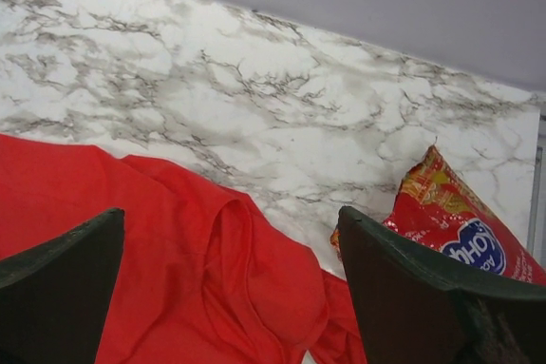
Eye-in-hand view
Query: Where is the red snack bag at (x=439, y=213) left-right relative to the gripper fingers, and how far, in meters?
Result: Laterally, the red snack bag at (x=439, y=213) lies away from the gripper tips by 0.210 m to the right.
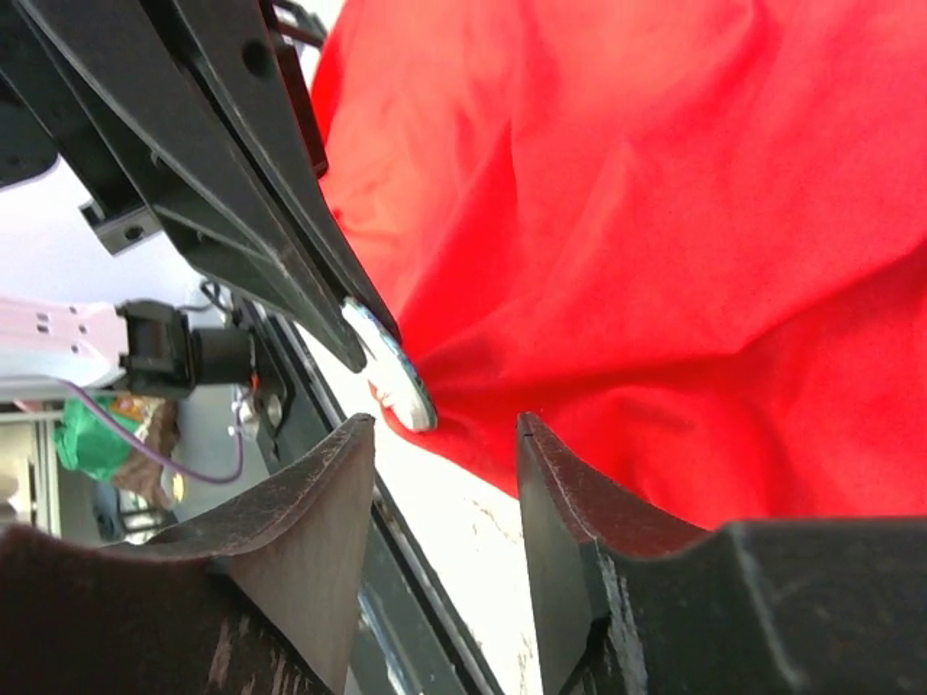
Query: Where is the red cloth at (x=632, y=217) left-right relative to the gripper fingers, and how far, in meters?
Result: Laterally, the red cloth at (x=632, y=217) lies away from the gripper tips by 0.069 m to the right.
